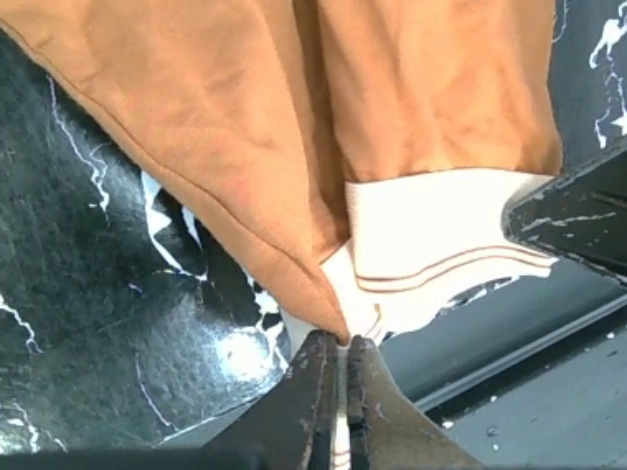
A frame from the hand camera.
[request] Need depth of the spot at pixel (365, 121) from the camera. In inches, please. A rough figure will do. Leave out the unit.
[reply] 7
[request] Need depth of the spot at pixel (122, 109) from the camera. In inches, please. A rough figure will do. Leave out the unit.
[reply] 6
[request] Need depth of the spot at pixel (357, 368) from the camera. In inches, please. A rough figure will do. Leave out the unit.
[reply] 5
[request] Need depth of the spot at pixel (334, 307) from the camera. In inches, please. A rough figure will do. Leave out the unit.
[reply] 6
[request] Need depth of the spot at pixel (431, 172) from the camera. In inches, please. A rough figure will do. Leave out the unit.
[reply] 8
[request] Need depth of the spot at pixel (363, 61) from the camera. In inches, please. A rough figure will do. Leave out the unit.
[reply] 7
